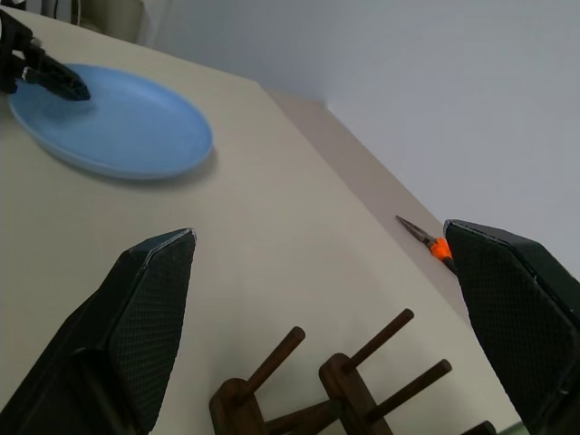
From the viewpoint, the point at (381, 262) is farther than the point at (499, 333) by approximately 14.6 inches.
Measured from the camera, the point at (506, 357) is 2.9 inches away.
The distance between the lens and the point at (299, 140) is 24.8 inches.
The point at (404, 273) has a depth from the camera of 18.0 inches.
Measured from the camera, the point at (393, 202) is 24.3 inches away.
